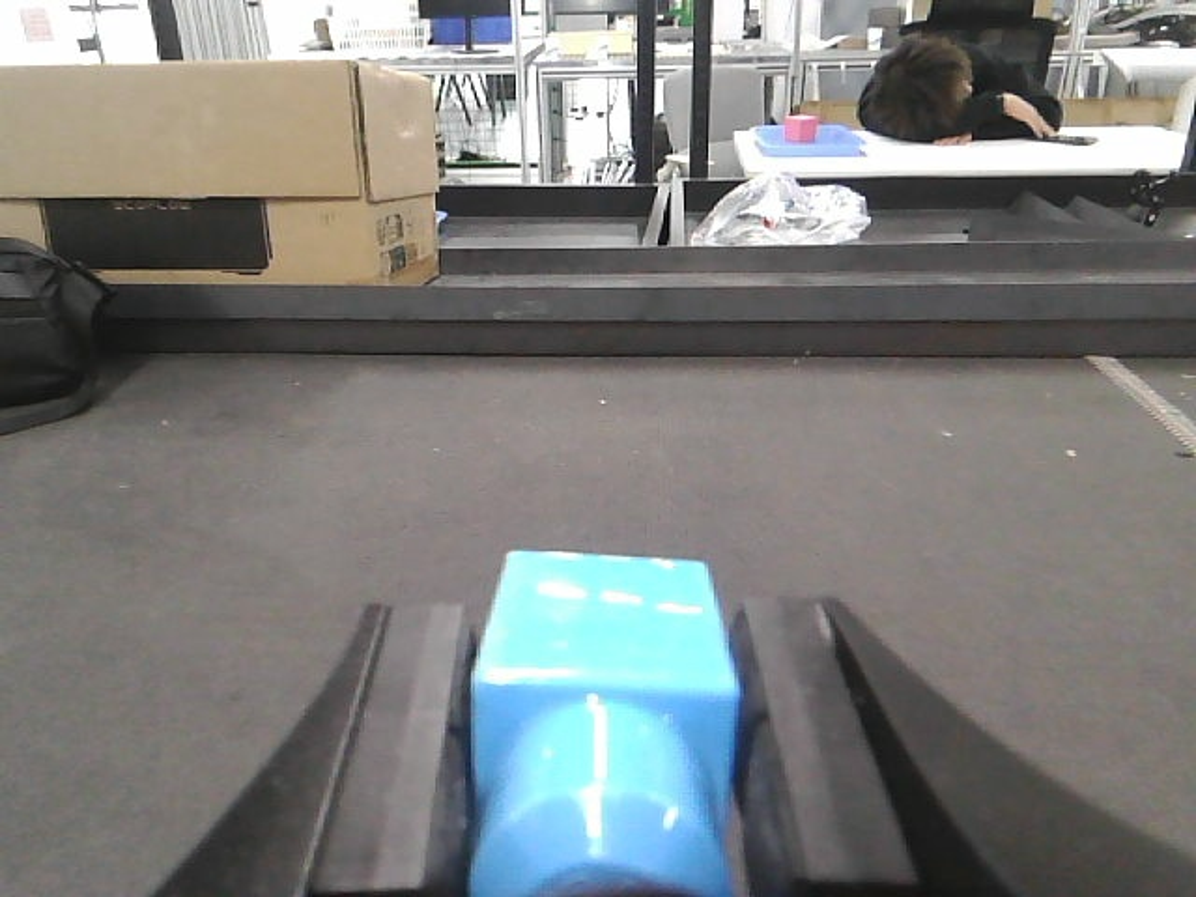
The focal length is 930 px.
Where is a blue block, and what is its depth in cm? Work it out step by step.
Pixel: (598, 654)
Edges: (469, 723), (738, 726)
Size in the image = √((738 − 469)² + (726 − 723)²) = 269 px
Actual size ≈ 2.7 cm
Depth = focal length × actual size / size in the image = 930 × 2.7 / 269 = 9.3 cm
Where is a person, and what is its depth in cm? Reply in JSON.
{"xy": [944, 85], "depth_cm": 199.7}
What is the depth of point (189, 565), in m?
0.65
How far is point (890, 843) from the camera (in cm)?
8.7
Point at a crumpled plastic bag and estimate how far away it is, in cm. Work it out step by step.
Pixel: (776, 210)
Edges: (714, 208), (868, 208)
Size in the image = 868 − 714 = 154 px
Actual size ≈ 25.0 cm
Depth = focal length × actual size / size in the image = 930 × 25.0 / 154 = 151.0 cm
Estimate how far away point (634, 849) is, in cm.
7.9
